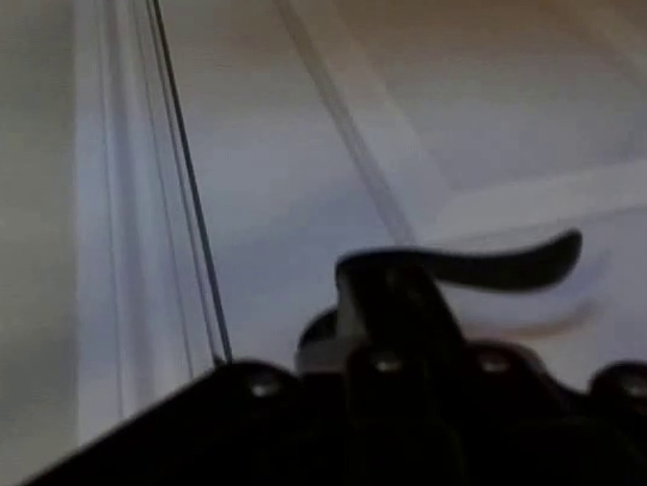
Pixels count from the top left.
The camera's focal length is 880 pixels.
Query: What's the camera's distance to pixel (449, 178)? (in cm) Tell me briefly.
Result: It's roughly 53.7 cm from the lens.
Query: Next: pixel (267, 111) or pixel (484, 365), which is closer to the camera? Tell me briefly.
Result: The nearer one is pixel (484, 365).
Query: What's the depth of pixel (266, 153) in this frame? (in cm) Tell me briefly.
Result: Approximately 56.9 cm.
Query: ok so pixel (19, 439) and pixel (543, 218), which one is further away from the camera in this shot
Tell me briefly.
Result: My answer is pixel (543, 218).
Query: dist pixel (267, 111) to pixel (266, 153)? (in cm) Tell me briefly.
Result: I'd say 6.0 cm.
Query: Is pixel (586, 213) more than 90 cm from where the picture was taken? Reply YES or NO.
Result: NO.
